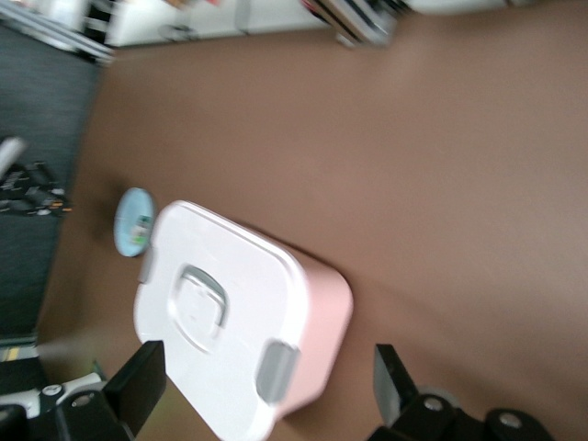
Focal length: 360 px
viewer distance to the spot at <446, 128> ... 17.5 in.
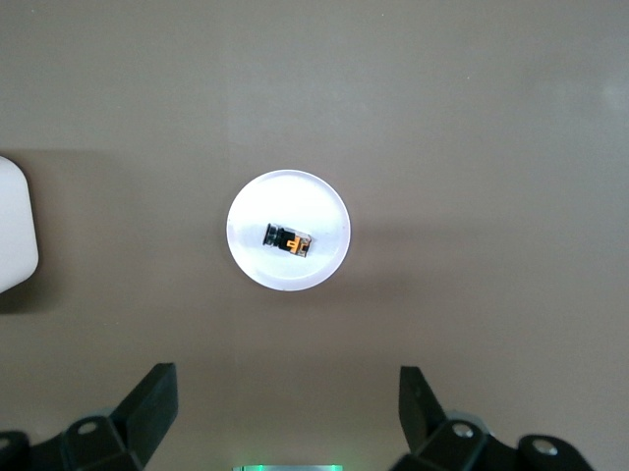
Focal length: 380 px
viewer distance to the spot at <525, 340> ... 24.5 in.
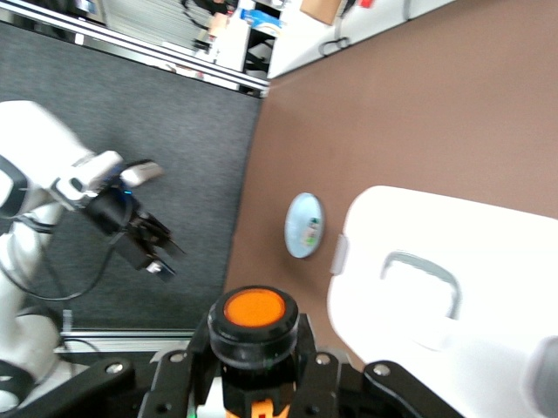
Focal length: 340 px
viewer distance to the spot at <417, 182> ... 24.3 in.
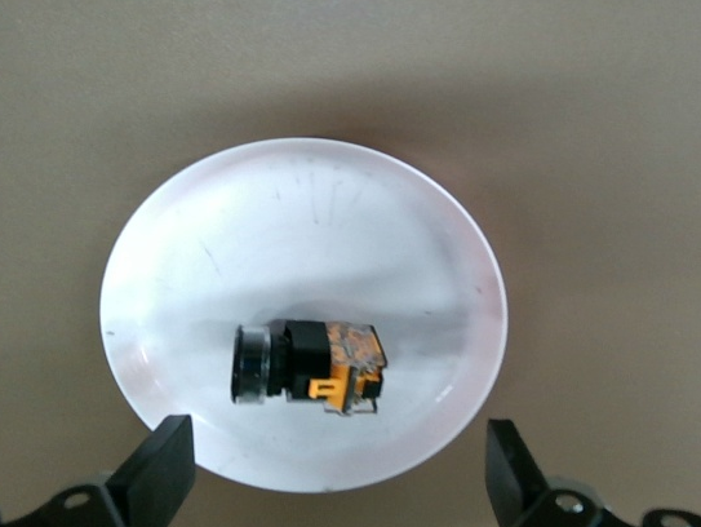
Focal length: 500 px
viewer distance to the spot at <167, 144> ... 8.6 in.
